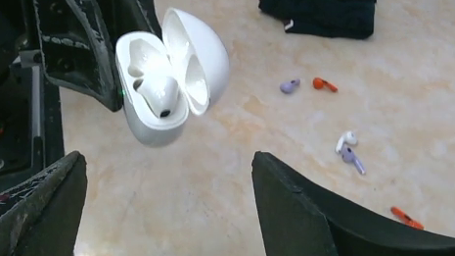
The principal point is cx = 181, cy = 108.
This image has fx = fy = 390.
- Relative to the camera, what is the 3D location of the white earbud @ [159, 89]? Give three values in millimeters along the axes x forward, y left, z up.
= 139, 8, 7
